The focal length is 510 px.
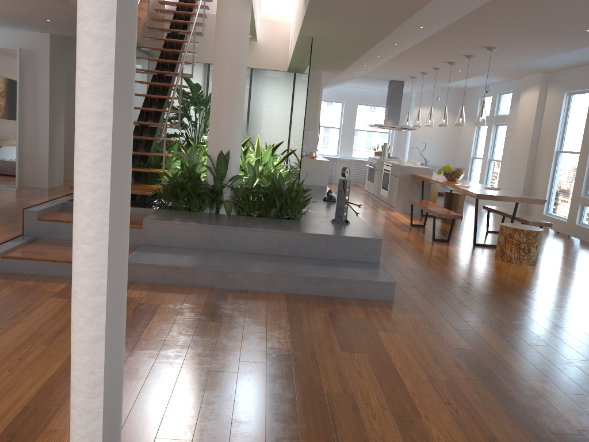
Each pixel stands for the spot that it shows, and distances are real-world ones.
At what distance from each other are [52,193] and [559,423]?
725 centimetres

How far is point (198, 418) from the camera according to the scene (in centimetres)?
215

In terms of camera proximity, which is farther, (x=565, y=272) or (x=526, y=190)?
(x=526, y=190)

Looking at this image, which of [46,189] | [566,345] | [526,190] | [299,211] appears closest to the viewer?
[566,345]

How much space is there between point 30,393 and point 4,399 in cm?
10

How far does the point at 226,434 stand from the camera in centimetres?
206

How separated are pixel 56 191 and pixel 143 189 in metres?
3.52

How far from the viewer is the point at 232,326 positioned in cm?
318

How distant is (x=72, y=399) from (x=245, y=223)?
3.63m

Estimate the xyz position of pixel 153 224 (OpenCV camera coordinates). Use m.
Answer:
(-1.21, 0.03, 4.39)

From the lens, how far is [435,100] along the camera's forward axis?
12407mm

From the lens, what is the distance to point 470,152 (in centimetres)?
1253

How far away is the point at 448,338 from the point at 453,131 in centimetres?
1088

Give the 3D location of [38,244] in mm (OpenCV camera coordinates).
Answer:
(-2085, 195, 4159)

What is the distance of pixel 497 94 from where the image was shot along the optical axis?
37.2 feet

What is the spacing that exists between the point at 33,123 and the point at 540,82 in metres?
8.70

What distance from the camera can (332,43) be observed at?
5.85 m

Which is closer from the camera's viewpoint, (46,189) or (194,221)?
(194,221)

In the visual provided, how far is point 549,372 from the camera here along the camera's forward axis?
116 inches

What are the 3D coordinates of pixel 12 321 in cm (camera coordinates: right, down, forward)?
(-163, 58, 295)

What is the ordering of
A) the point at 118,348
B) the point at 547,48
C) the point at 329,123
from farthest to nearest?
the point at 329,123, the point at 547,48, the point at 118,348

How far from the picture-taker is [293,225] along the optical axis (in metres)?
4.77

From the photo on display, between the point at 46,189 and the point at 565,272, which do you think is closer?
the point at 565,272
